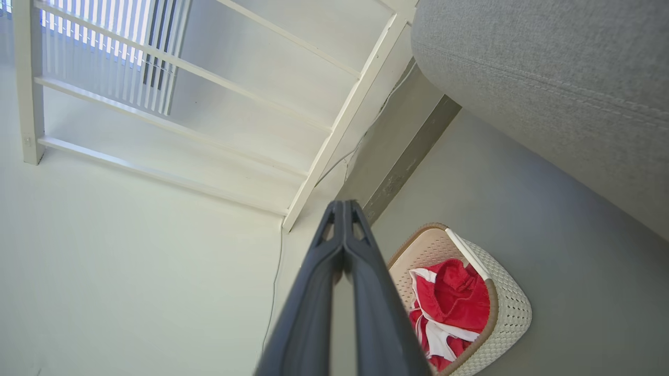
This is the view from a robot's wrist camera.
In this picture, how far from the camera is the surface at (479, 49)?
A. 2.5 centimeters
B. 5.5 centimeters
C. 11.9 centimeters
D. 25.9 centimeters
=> D.
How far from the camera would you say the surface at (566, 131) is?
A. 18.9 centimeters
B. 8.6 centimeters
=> A.
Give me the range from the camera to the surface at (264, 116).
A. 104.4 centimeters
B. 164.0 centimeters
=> A.
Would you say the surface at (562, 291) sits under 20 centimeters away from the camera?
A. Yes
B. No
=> B.
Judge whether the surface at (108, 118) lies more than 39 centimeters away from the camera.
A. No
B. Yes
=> B.
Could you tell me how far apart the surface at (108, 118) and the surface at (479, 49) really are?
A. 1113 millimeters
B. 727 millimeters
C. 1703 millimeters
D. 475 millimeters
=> A.
